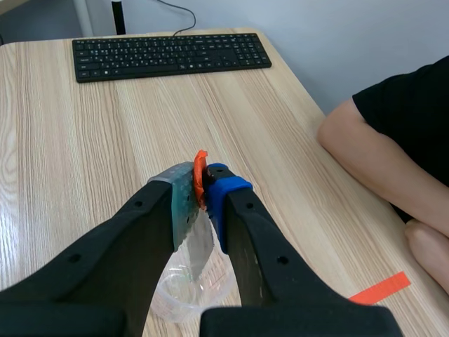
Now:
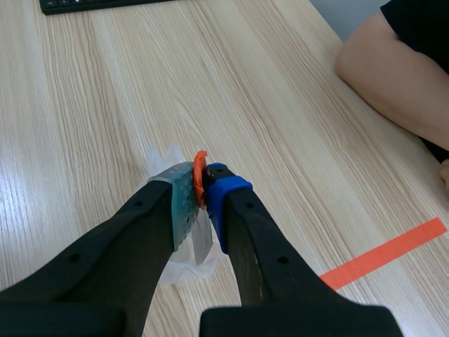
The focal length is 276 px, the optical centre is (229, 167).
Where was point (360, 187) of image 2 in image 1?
[337, 243]
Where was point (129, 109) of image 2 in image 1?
[145, 167]
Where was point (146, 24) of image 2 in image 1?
[161, 93]
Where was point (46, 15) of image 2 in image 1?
[79, 83]
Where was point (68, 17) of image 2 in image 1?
[97, 85]
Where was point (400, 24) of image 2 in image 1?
[368, 112]
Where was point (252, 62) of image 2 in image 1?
[249, 130]
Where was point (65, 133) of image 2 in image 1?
[90, 186]
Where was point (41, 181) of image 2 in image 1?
[67, 228]
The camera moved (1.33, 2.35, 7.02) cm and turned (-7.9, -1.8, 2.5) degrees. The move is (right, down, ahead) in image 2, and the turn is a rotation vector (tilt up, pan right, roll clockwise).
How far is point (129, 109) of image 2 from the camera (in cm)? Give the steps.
In image 1: (145, 167)
Lens distortion: small
Corrected for the turn = (145, 167) rotated by (7.9, 1.8, -2.5) degrees = (153, 132)
Disparity in x = 153 - 129 = 24 px
Pixels from centre = 153 - 229 = -76 px
Depth = (focal length × move right - pixels from centre × move ahead) / disparity = (276 × 1.33 - (-76) × 7.02) / 24 = (367.08 - (-533.52)) / 24 = 900.6 / 24 = 37.5 cm
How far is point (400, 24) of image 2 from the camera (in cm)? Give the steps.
In image 1: (368, 112)
Lens distortion: small
Corrected for the turn = (368, 112) rotated by (7.9, 1.8, -2.5) degrees = (381, 63)
Disparity in y = 63 - 24 = 39 px
Pixels from centre = 63 - 167 = -104 px
Depth = (focal length × move down - pixels from centre × move ahead) / disparity = (276 × 2.35 - (-104) × 7.02) / 39 = (648.6 - (-730.08)) / 39 = 1378.68 / 39 = 35.4 cm
